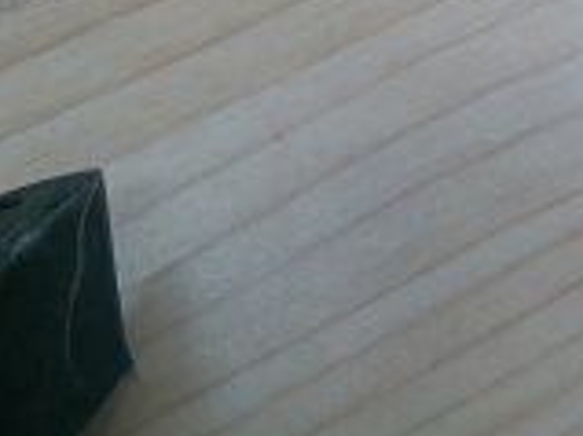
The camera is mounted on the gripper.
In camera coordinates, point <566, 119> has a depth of 0.108 metres.
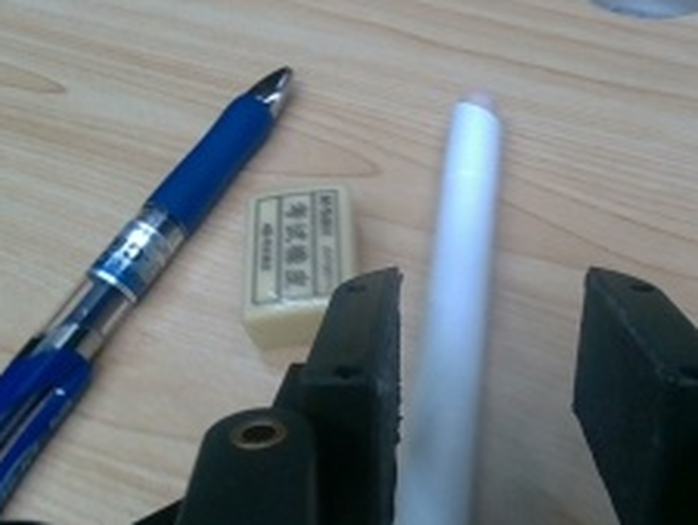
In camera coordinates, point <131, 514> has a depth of 0.125 metres.
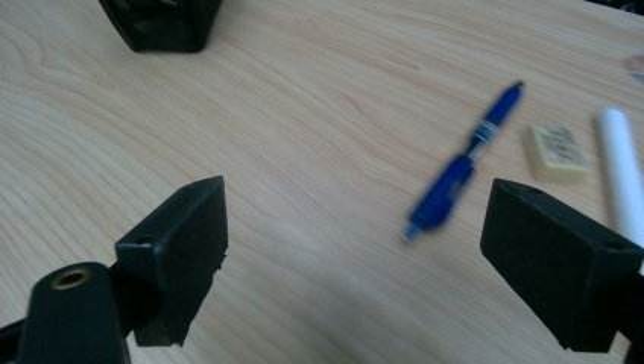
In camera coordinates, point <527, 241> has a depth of 0.078 metres.
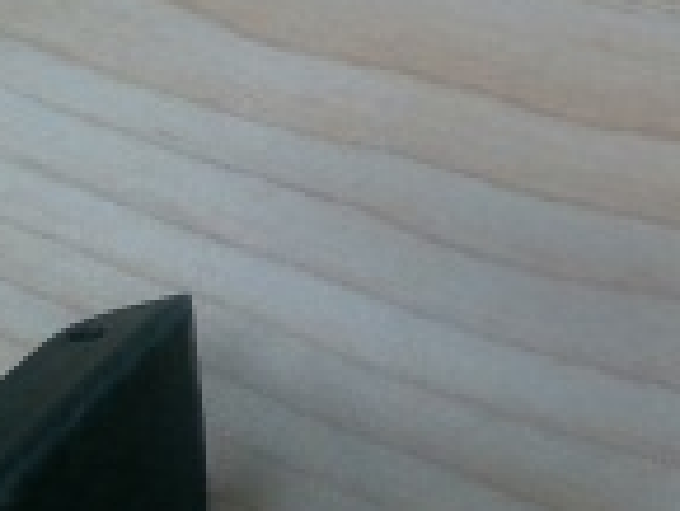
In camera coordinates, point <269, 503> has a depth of 0.109 metres.
